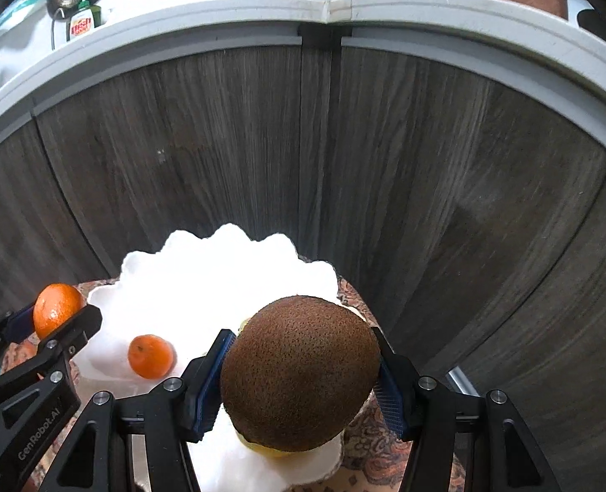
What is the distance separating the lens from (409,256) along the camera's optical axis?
31.5 centimetres

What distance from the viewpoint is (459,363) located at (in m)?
0.27

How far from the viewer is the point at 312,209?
530 millimetres

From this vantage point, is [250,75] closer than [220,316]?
No

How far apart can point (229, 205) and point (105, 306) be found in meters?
0.27

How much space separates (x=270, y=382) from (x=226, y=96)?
14.27 inches

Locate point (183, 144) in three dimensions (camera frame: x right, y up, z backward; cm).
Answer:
(-17.0, 15.0, -32.8)

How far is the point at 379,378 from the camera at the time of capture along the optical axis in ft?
0.28

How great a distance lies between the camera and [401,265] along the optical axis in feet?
1.10

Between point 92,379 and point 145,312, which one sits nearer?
point 92,379

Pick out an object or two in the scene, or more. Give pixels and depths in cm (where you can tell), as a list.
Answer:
- small orange [151,356]: 19.8 cm
- brown kiwi [300,373]: 6.8 cm
- white counter [421,12]

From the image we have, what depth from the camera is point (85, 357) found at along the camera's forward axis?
171 millimetres

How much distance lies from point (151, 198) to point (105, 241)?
0.12 metres

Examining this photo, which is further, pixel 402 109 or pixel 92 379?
pixel 402 109

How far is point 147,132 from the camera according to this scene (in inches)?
11.36

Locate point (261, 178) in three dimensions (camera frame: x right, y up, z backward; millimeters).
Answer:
(-70, 115, -429)

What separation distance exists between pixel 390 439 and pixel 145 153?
0.45 meters

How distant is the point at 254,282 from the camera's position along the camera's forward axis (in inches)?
10.94
